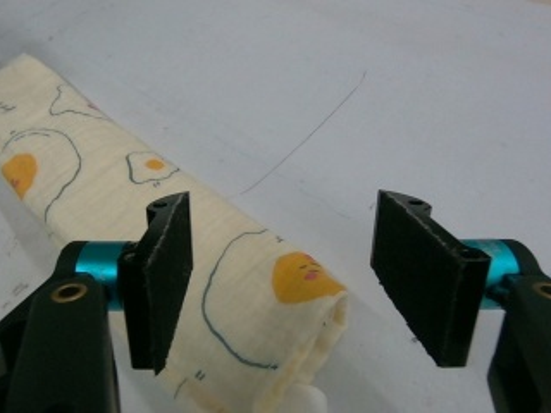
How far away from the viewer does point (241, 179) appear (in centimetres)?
20.5

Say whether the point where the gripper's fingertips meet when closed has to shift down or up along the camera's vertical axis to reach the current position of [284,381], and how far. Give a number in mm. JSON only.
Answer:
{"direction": "down", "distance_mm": 49}

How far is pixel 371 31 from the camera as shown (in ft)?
0.86

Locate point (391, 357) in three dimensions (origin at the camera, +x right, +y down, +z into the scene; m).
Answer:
(0.044, 0.058, 0.148)

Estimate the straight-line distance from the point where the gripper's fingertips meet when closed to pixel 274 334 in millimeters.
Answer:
37

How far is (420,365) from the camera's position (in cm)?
14.6

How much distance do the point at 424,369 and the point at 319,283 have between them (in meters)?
0.05

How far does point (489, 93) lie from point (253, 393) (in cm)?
20.1

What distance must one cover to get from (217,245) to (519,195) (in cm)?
13.9

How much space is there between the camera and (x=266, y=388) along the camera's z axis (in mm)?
111

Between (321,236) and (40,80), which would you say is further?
(40,80)

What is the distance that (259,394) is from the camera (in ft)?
0.36

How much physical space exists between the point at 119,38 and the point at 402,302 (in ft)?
1.04

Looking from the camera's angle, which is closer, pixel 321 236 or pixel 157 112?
pixel 321 236

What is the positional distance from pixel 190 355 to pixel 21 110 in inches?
8.11

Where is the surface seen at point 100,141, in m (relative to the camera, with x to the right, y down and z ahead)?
(-0.098, -0.036, 0.201)

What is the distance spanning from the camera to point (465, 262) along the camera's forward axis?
7.1cm

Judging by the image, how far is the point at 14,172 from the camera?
0.20 meters

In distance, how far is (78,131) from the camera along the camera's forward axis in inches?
8.18

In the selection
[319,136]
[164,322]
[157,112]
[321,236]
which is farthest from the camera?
[157,112]

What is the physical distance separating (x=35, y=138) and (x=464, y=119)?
0.24 m

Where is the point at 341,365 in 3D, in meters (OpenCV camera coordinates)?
(0.025, 0.062, 0.148)

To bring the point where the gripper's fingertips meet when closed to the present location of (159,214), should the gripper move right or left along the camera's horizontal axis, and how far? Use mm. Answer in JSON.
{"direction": "left", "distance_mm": 26}

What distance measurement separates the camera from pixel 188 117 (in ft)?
0.79

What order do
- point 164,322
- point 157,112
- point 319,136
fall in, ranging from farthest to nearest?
point 157,112
point 319,136
point 164,322

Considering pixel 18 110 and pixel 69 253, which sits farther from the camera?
pixel 18 110

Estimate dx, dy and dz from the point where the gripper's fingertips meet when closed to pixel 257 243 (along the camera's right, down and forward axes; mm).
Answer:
(-7, 9, 45)
